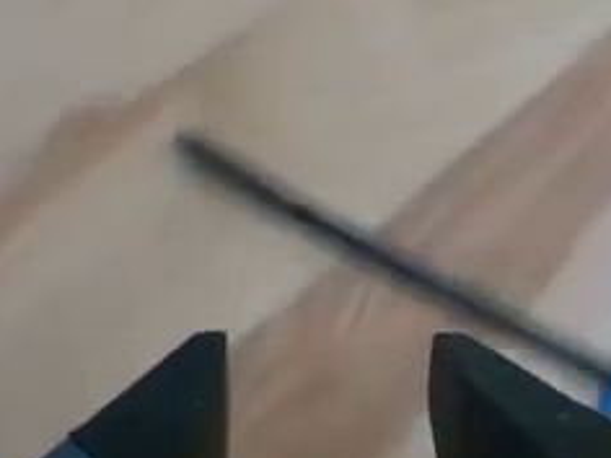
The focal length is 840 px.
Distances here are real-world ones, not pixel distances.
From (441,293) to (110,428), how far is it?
9.4 centimetres

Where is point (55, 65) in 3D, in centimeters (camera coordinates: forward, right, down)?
(15.6, -4.8, -3.1)

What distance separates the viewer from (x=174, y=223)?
153 millimetres

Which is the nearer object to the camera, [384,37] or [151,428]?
[151,428]

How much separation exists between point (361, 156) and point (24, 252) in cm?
6.5

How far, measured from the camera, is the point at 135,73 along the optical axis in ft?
0.521

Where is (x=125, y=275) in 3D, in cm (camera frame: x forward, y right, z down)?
(15.0, -3.3, 0.8)

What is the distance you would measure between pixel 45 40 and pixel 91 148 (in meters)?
0.023

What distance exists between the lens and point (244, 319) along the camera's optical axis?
15.1 centimetres

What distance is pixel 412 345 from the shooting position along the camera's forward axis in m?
0.156

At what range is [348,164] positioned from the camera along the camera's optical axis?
16.2 cm

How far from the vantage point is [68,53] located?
15.7cm

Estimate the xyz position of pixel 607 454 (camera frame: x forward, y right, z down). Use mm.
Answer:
(73, 26, 19)

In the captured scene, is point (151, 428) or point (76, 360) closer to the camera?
point (151, 428)

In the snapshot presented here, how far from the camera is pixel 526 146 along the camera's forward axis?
0.170 m

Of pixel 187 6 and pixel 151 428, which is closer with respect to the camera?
pixel 151 428

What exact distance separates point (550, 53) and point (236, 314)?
0.283 ft

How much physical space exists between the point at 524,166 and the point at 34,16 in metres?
0.100

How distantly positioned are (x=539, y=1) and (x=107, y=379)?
4.65 inches

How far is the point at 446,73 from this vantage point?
172mm

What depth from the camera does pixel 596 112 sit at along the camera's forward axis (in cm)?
17.6
